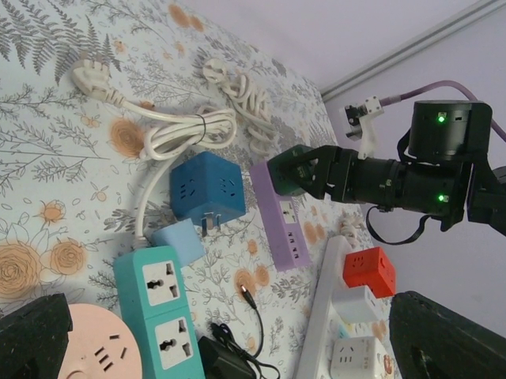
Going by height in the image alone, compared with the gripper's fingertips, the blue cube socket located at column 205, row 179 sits higher.
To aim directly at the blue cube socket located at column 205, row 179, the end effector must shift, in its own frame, down.
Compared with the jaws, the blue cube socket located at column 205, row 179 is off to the left.
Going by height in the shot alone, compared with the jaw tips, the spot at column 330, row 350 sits lower.
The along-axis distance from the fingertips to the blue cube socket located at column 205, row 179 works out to 9.5 inches.
